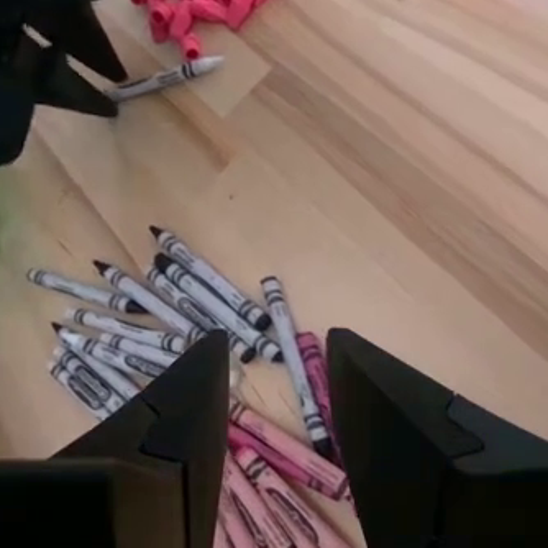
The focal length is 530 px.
[request] Fingertips to the grey-white crayon @ [176, 250], what's the distance? Answer in m. Roughly is fine.
[reply] Approx. 0.19 metres
[request] Fingertips to the pink crayon @ [296, 514], what's the distance? Answer in m. Roughly is fine.
[reply] Approx. 0.15 metres
[request] Fingertips to the pink-maroon crayon @ [328, 481], what's the distance? Answer in m. Roughly is fine.
[reply] Approx. 0.13 metres
